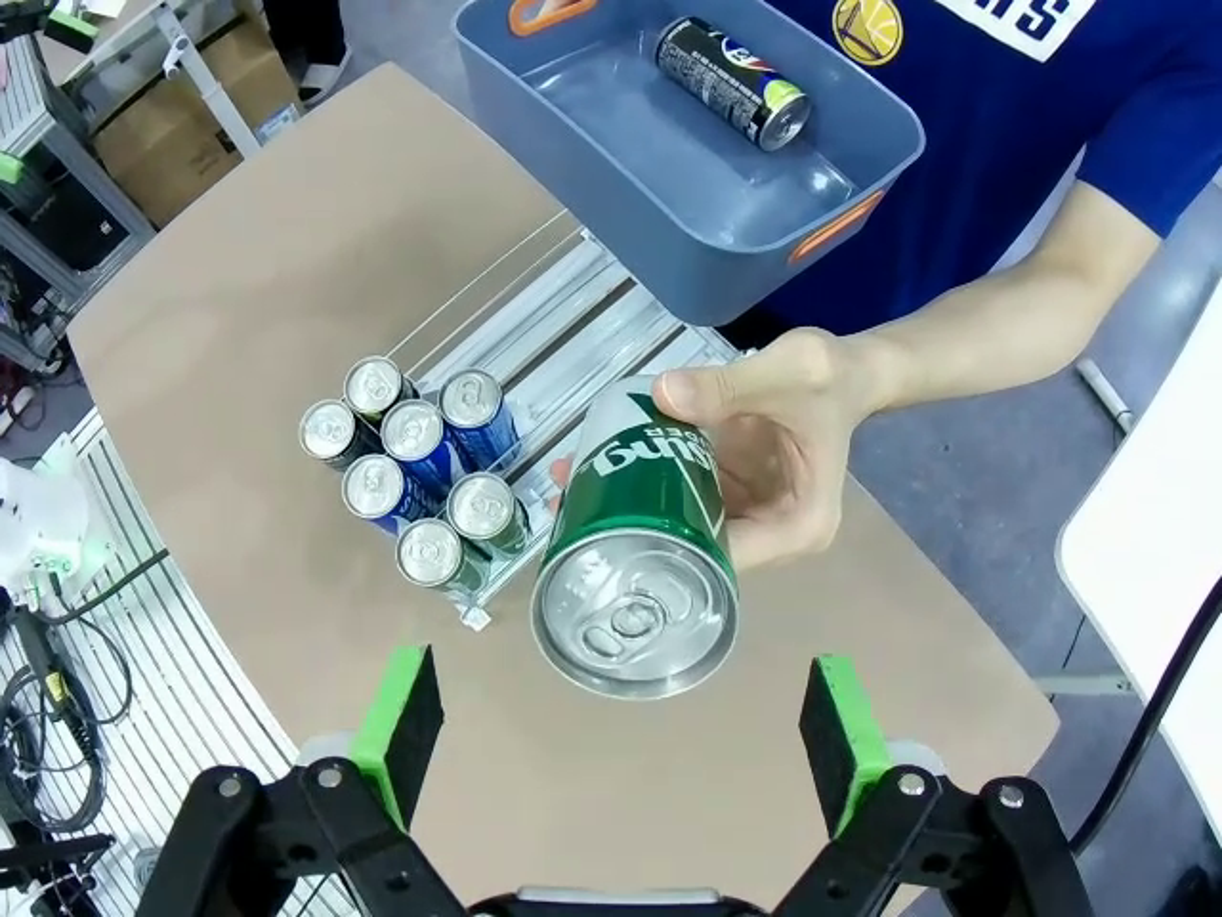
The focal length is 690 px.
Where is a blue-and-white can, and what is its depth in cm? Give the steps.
Position in the image: (417, 440)
Opposite edges: (403, 469), (445, 427)
Size in the image = √((445 - 403)² + (469 - 427)²) = 59 px
True size ≈ 4.7 cm
Distance from the camera = focal length × true size / size in the image = 690 × 4.7 / 59 = 55.0 cm
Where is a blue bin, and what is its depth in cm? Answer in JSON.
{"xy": [715, 218], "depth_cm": 43.8}
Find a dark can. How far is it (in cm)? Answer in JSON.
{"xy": [697, 56], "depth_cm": 42.2}
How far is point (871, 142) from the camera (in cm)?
40.7
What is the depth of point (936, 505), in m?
1.591
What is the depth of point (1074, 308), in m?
0.376
